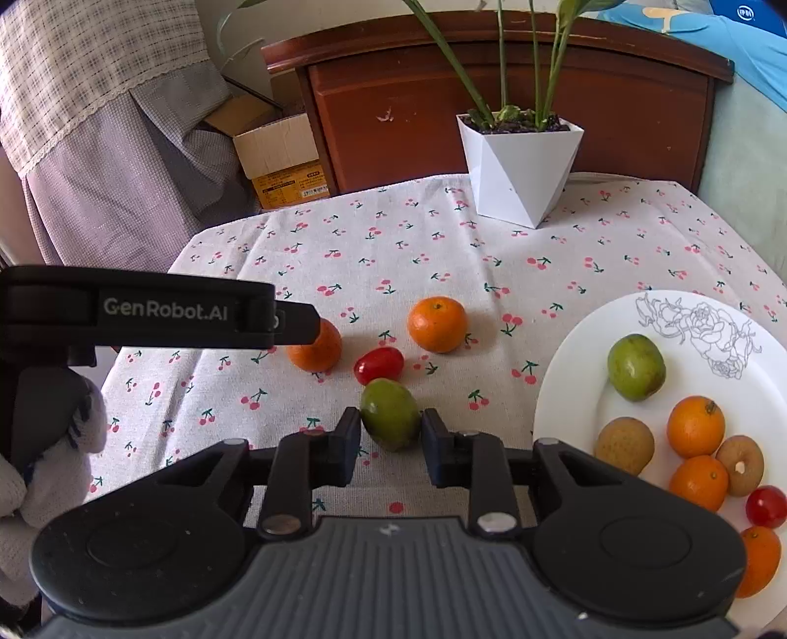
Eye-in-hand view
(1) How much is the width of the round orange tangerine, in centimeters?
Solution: around 3.4 cm
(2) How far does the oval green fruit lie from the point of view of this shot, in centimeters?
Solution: around 14.5 cm
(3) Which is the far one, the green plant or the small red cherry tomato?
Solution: the green plant
